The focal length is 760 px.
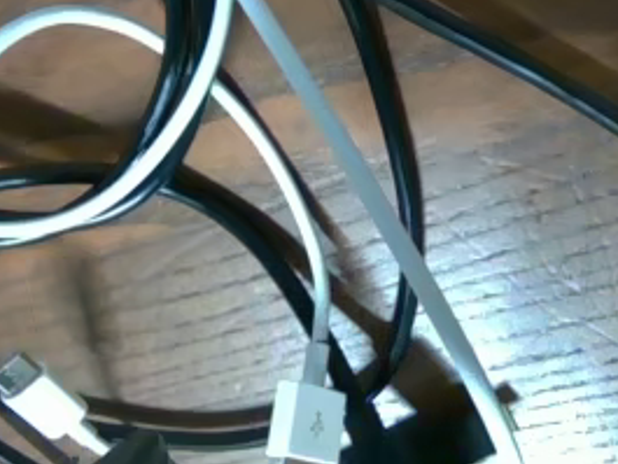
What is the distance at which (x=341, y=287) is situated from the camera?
0.525 feet

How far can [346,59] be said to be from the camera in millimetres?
145

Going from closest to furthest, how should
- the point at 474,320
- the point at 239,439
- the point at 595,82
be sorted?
the point at 595,82
the point at 474,320
the point at 239,439

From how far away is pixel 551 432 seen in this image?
0.16 metres

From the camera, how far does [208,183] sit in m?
0.16

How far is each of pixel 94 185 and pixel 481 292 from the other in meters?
0.08

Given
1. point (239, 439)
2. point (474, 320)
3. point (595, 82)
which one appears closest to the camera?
point (595, 82)

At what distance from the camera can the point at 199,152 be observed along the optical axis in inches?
6.27

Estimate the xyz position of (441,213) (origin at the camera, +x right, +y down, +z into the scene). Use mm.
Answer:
(27, -4, 149)

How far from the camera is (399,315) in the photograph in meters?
0.16

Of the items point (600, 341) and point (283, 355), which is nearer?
point (600, 341)

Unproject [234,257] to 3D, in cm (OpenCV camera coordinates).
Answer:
(-1.5, 0.5, 16.5)

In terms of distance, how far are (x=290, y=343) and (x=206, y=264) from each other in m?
0.03

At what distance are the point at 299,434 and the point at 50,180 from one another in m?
0.07

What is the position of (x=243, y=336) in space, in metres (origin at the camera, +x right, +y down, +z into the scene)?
(-0.014, 0.023, 0.170)

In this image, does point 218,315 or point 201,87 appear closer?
point 201,87

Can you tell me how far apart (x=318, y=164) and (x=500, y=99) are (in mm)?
38

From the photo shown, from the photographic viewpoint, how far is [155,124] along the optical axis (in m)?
0.15

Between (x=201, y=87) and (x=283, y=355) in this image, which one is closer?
(x=201, y=87)

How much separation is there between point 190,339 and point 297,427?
1.71 inches

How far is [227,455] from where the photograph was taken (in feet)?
0.59

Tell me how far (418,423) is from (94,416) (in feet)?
0.26

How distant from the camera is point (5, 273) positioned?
0.18 meters
